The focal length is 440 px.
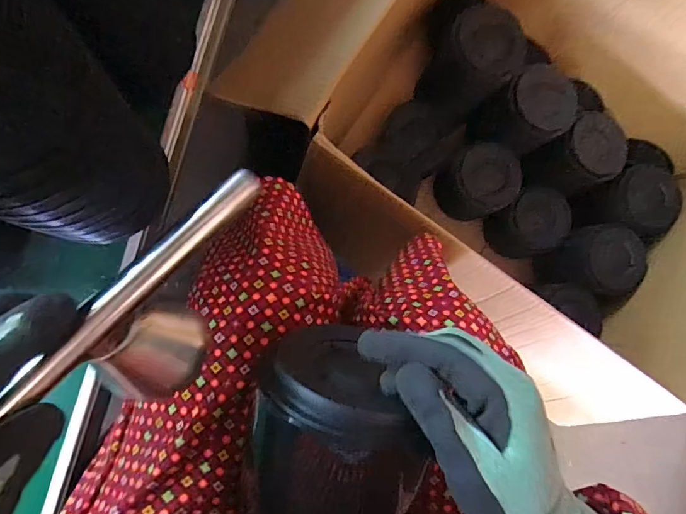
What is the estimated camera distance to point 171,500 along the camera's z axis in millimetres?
313

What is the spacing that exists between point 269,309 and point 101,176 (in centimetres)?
17.9

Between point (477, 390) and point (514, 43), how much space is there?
2.124ft

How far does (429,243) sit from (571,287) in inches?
17.17

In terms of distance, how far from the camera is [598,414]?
1.975 ft

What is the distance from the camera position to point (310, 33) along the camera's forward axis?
58.6cm

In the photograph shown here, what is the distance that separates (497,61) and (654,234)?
16.56 inches

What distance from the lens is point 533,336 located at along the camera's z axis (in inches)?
21.64

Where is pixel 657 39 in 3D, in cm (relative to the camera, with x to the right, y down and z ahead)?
(48.4, -33.4, 66.4)

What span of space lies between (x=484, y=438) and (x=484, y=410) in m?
0.014

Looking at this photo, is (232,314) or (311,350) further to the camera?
(232,314)

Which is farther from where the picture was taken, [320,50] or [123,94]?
[320,50]

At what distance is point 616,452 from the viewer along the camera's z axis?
1301mm

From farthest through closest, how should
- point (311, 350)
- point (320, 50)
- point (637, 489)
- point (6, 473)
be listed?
point (637, 489)
point (320, 50)
point (311, 350)
point (6, 473)

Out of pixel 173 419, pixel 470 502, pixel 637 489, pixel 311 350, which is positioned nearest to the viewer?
pixel 470 502

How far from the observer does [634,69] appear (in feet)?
2.373

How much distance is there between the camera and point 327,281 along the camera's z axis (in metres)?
0.388

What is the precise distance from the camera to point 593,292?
74.1 centimetres

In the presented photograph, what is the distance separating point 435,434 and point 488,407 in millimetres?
32

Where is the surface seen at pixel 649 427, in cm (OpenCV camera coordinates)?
(96.6, 53.9, 131.3)

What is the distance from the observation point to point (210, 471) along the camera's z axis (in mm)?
320

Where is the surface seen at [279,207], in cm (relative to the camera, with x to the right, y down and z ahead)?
(-5.7, -4.4, 40.6)

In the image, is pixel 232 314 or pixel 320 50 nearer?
pixel 232 314
